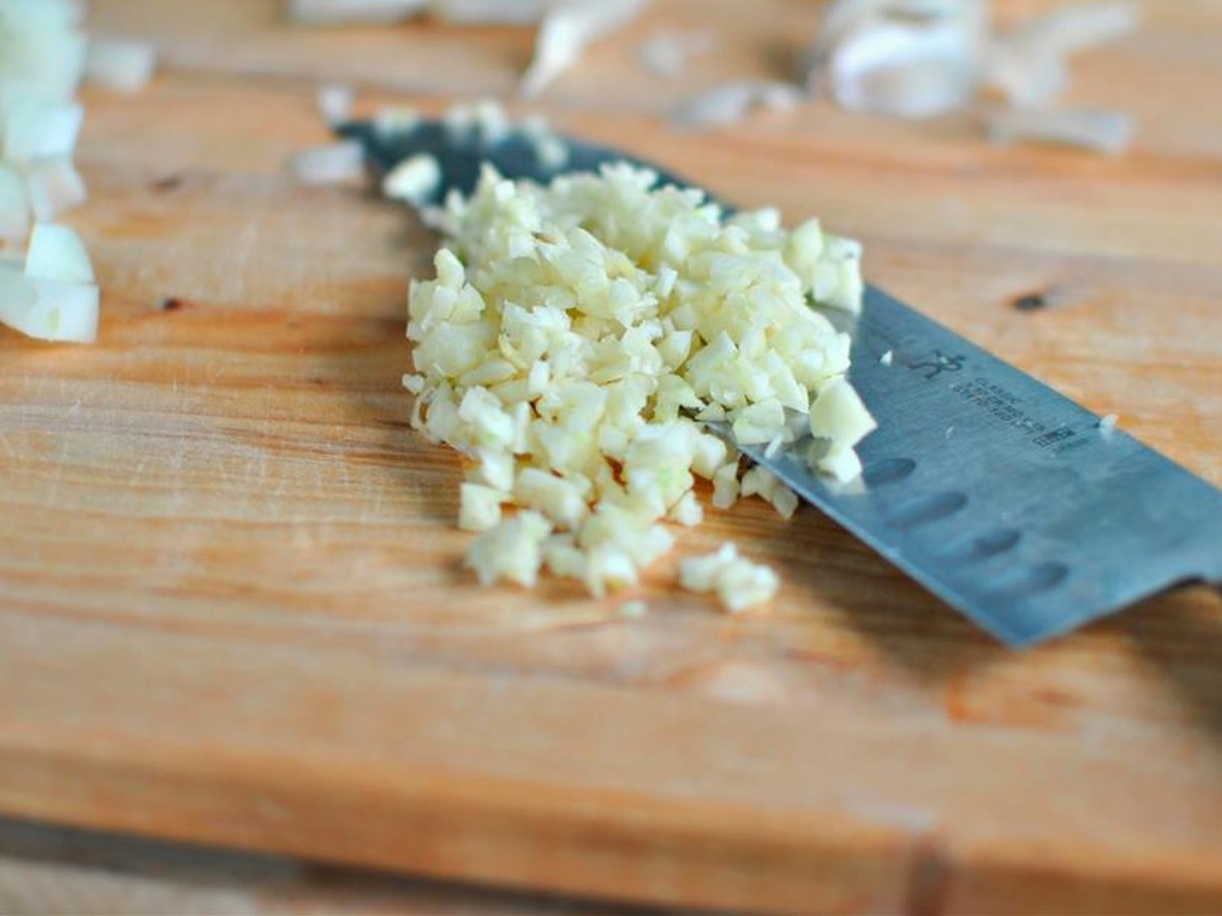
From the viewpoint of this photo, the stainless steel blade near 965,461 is 13.5 inches away.
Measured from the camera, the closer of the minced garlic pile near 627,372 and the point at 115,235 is the minced garlic pile near 627,372.
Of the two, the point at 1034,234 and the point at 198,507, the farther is the point at 1034,234.
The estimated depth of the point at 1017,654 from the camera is 12.7 inches.
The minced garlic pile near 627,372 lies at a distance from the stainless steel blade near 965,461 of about 2.0 inches.
